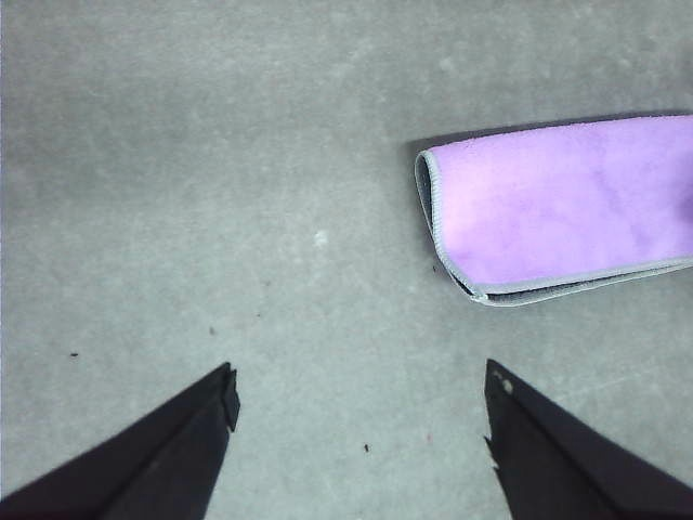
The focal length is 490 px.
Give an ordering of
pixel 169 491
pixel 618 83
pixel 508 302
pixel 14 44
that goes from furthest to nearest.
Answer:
1. pixel 618 83
2. pixel 508 302
3. pixel 14 44
4. pixel 169 491

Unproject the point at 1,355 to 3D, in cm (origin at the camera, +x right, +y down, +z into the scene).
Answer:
(-19.4, 5.2, 26.7)

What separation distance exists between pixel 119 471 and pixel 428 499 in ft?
0.98

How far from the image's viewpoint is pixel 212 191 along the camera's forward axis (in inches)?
11.65

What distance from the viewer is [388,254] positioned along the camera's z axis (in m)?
0.33

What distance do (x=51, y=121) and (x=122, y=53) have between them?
5.5 cm

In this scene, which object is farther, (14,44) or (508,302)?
(508,302)

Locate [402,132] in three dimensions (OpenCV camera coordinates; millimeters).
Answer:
(28, -84, 327)

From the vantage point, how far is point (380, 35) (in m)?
0.32

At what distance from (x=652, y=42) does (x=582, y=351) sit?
24.4 centimetres

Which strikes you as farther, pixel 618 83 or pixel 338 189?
pixel 618 83

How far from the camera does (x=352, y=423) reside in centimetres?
32.0

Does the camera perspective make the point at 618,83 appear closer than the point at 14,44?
No

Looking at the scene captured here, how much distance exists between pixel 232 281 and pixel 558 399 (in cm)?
24.7

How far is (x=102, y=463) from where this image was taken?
8.0 centimetres

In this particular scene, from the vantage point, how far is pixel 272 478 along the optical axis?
306mm

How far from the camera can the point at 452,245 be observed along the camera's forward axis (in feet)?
1.03

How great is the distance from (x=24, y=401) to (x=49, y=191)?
0.381ft

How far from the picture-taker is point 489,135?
1.056 ft

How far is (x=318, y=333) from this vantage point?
31.4cm

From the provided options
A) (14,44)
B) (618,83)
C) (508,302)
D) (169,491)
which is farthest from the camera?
(618,83)

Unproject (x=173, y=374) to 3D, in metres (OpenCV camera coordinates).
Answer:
(-0.110, 0.068, 0.291)

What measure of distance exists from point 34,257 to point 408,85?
247 mm
